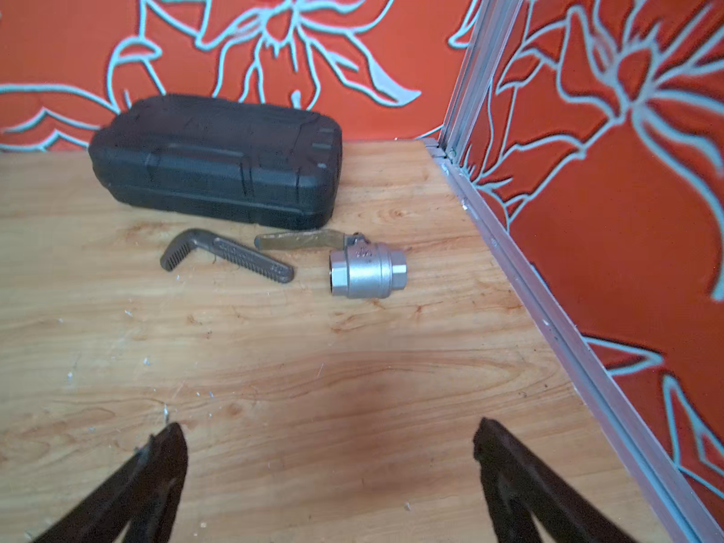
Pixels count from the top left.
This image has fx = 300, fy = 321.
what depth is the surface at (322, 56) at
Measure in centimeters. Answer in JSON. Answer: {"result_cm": 39.1}
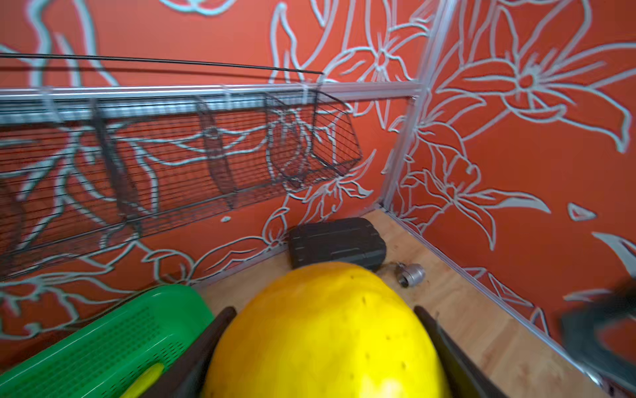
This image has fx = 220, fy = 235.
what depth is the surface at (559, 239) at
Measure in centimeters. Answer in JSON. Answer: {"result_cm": 50.4}
